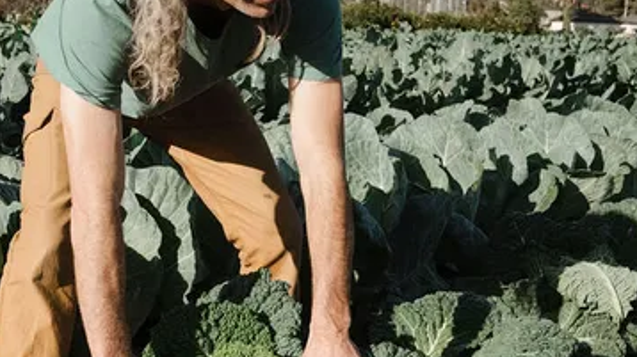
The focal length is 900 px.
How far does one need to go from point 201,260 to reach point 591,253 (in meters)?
2.04

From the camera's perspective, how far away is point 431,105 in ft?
29.9

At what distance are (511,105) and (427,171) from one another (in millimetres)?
2472

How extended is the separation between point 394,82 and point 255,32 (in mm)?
6874

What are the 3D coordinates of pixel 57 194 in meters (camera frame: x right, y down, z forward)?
(-0.74, 0.04, 2.51)

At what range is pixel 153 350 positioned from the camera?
102 inches

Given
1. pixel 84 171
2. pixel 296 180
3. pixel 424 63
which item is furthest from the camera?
pixel 424 63

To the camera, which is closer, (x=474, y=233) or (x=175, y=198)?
(x=175, y=198)

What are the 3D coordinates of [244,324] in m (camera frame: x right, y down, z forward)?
(-0.22, 0.43, 2.64)

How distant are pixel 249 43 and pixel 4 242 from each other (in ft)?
4.01

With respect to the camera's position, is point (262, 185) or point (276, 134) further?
point (276, 134)

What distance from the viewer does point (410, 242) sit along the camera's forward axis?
398 centimetres

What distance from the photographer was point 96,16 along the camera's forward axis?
209cm

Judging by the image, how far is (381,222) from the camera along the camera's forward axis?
3.90 m

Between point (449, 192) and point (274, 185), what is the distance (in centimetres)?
165

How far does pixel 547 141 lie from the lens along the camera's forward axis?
5615 mm

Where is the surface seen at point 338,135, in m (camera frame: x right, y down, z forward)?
(0.06, -0.12, 2.57)

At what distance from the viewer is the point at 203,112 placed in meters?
2.90

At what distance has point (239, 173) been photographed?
2.96 m

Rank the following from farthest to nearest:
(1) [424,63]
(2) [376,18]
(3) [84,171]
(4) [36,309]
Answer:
(2) [376,18] → (1) [424,63] → (4) [36,309] → (3) [84,171]

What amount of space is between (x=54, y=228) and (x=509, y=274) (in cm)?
235

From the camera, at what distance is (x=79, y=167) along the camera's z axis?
6.86 feet

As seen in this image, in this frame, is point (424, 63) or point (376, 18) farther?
point (376, 18)
